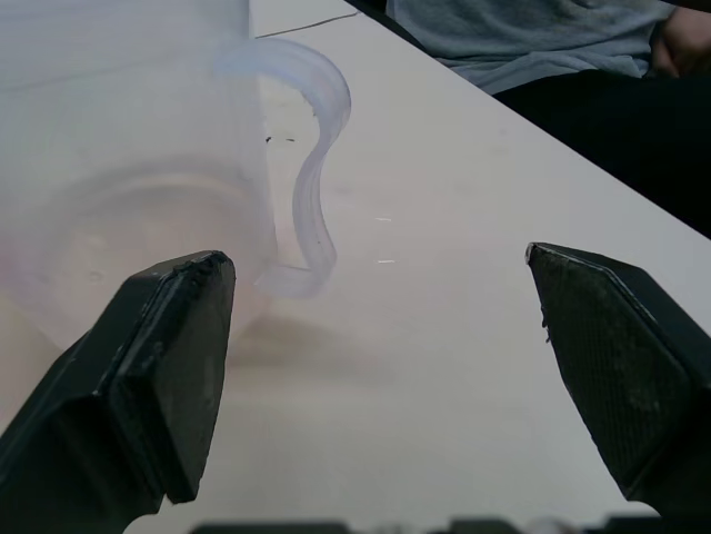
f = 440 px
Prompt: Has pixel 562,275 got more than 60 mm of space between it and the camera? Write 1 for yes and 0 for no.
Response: 1

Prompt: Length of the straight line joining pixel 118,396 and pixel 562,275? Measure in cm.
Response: 7.8 cm

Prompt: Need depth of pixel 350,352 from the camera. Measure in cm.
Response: 14.9 cm

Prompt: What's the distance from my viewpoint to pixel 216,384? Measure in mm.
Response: 82 mm

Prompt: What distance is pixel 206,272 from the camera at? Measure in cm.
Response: 8.0 cm

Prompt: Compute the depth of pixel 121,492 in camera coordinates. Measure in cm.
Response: 6.1 cm

